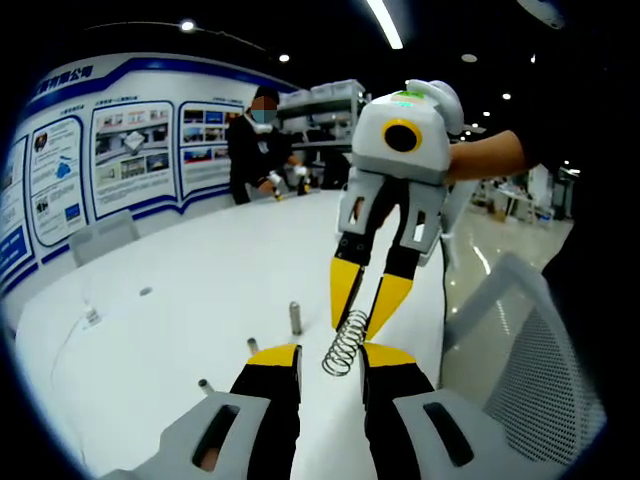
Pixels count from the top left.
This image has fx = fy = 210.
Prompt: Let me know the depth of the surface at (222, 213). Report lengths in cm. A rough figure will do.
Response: Approximately 109 centimeters

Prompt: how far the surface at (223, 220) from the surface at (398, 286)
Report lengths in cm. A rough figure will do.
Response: Approximately 100 centimeters

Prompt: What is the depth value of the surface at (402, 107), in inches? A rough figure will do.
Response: Approximately 4 inches

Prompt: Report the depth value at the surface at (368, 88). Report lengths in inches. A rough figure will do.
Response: Approximately 139 inches

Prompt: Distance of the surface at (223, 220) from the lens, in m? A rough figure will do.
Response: Approximately 0.95 meters

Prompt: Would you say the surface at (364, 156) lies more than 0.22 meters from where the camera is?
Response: No

